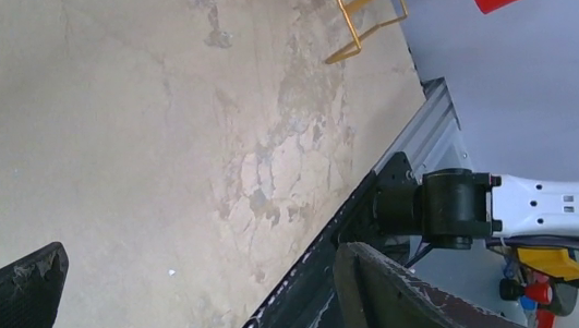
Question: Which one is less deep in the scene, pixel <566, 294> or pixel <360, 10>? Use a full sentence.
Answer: Of pixel <566, 294> and pixel <360, 10>, nearest the camera position is pixel <360, 10>.

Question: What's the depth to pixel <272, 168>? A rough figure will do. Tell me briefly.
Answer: Along the camera's viewing axis, pixel <272, 168> is 499 mm out.

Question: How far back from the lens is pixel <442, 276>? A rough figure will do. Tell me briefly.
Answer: Measured from the camera, pixel <442, 276> is 749 mm away.

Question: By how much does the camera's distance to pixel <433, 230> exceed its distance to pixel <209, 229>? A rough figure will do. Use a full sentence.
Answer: Along the viewing axis, pixel <433, 230> lies beyond pixel <209, 229> by 102 mm.

